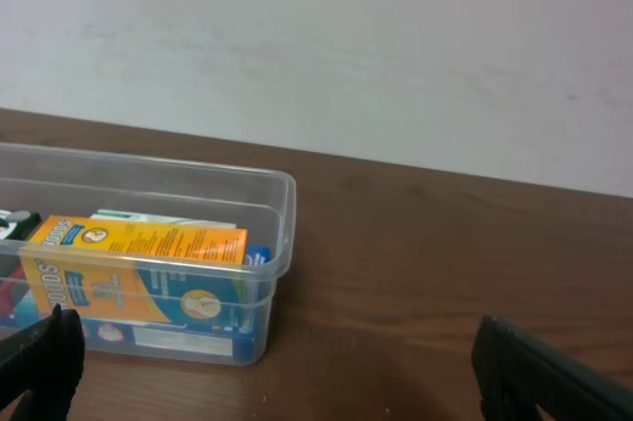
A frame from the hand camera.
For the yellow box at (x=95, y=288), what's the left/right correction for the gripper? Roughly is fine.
Left: 11 cm
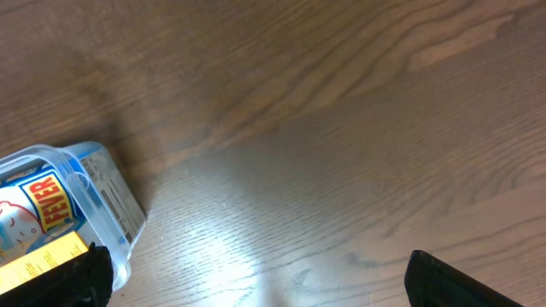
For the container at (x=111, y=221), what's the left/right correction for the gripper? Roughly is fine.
Left: 13 cm
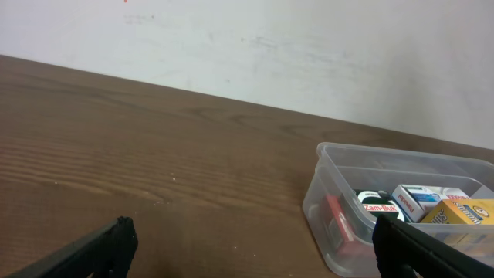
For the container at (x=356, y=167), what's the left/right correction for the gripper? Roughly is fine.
Right: 15 cm
